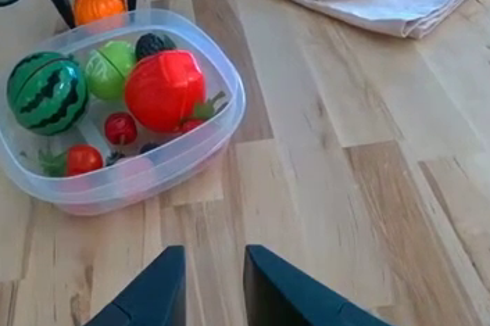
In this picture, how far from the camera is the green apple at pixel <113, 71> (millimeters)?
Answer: 317mm.
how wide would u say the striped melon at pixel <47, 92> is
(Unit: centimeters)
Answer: 5cm.
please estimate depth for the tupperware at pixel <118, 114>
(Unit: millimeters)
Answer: 322mm.
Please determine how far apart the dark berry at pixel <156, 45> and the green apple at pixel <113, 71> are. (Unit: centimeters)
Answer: 4cm.
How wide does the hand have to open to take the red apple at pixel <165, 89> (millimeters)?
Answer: 54mm.
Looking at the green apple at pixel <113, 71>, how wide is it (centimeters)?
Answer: 3cm.
